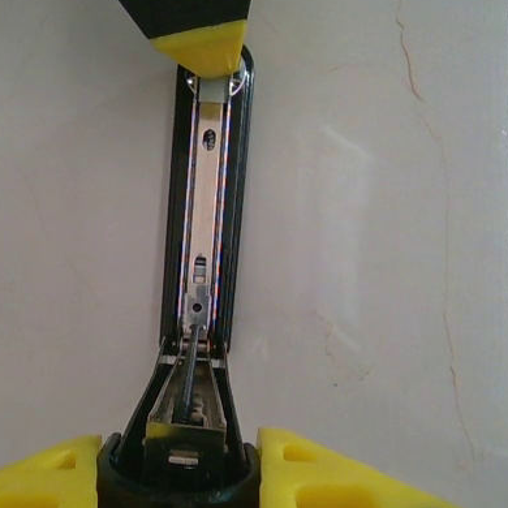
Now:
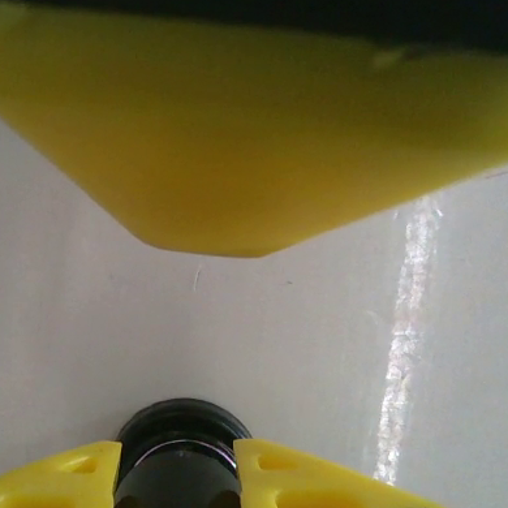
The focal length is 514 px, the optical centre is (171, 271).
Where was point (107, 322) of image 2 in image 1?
[154, 185]
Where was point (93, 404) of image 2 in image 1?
[153, 226]
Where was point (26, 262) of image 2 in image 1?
[114, 165]
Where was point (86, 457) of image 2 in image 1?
on the gripper
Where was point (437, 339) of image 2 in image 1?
[322, 158]
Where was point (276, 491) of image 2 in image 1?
on the gripper
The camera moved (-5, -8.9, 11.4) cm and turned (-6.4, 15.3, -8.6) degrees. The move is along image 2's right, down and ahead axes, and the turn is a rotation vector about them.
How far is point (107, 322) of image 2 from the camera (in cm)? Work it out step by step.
Same point in image 1: (154, 185)
Lens distortion: small
Corrected for the turn = (154, 185) rotated by (6.4, -15.3, 8.6) degrees = (29, 107)
Parallax in y = 107 − 322 = -215 px
Pixels from centre = 107 − 271 = -164 px
Depth = (focal length × move down − pixels from centre × move ahead) / parallax = (514 × (-8.9) − (-164) × 11.4) / (-215) = (-4574.6 − (-1869.6)) / (-215) = -2705 / (-215) = 12.6 cm
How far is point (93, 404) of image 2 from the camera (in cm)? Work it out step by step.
Same point in image 1: (153, 226)
Lens distortion: small
Corrected for the turn = (153, 226) rotated by (6.4, -15.3, 8.6) degrees = (22, 151)
Parallax in y = 151 − 404 = -253 px
Pixels from centre = 151 − 271 = -120 px
Depth = (focal length × move down − pixels from centre × move ahead) / parallax = (514 × (-8.9) − (-120) × 11.4) / (-253) = (-4574.6 − (-1368)) / (-253) = -3206.6 / (-253) = 12.7 cm
